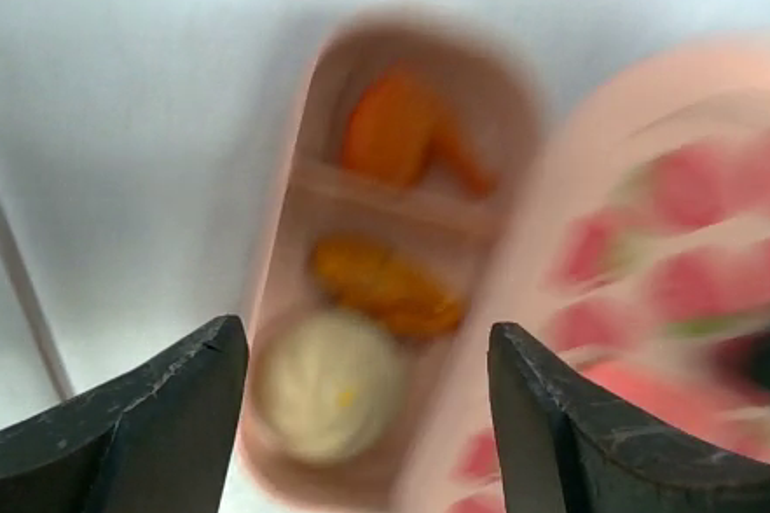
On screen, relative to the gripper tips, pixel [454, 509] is lower.
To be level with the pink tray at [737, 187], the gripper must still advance 2.8 centimeters.
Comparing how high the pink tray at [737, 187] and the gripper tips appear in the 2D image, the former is higher.
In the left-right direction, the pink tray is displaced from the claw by 8.3 centimeters to the right.
